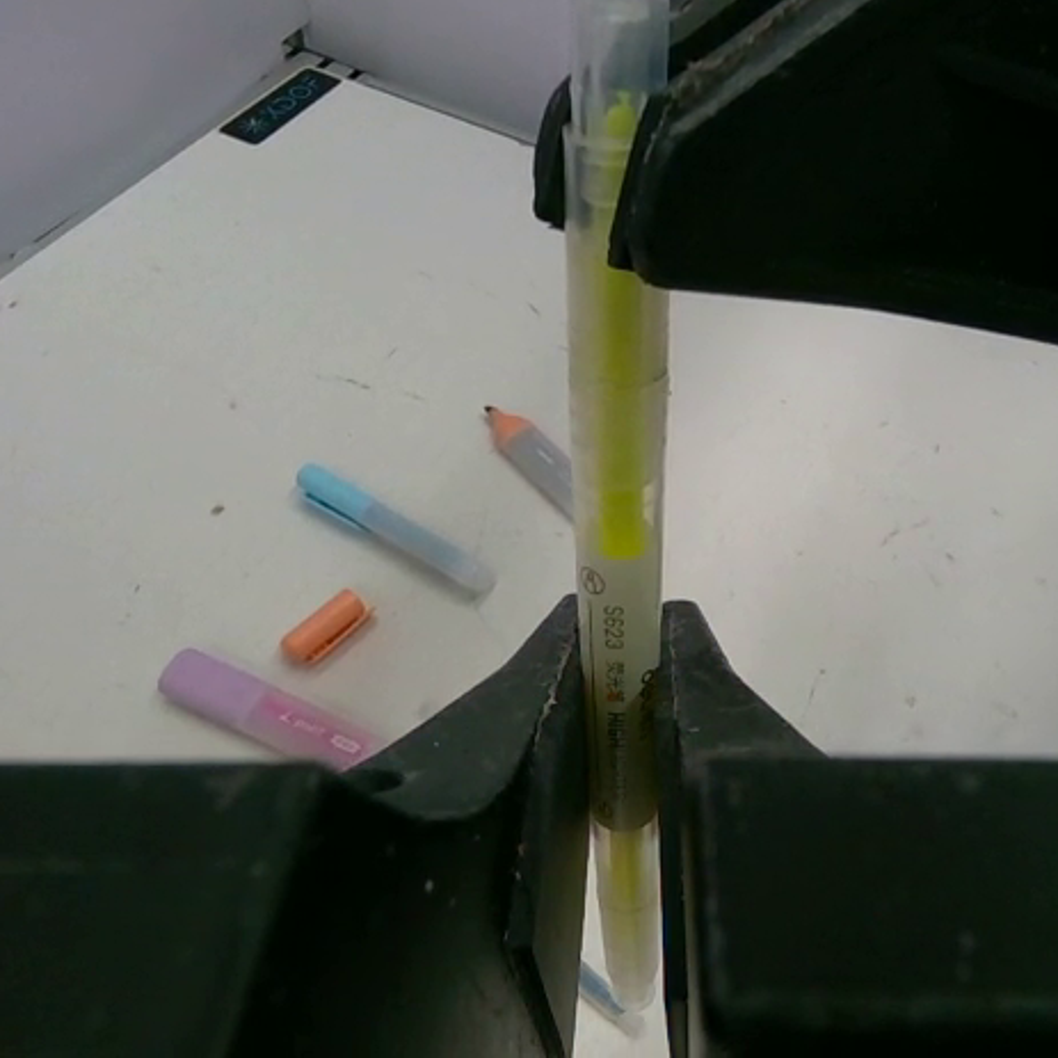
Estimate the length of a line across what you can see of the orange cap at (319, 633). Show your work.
Physical size ~ 4.2 cm
Opposite edges: (288, 659), (361, 601)
Size in the image = sqrt((361 - 288)**2 + (659 - 601)**2) = 93 px
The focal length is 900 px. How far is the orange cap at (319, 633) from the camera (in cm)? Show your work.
Depth = focal length * physical size / size in the image = 900 * 4.2 / 93 = 40.6 cm
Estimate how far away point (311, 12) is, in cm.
75.1
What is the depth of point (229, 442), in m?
0.497
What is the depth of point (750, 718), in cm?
9.3
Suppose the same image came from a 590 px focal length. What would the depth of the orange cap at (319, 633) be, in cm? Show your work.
Depth = focal length * physical size / size in the image = 590 * 4.2 / 93 = 26.6 cm
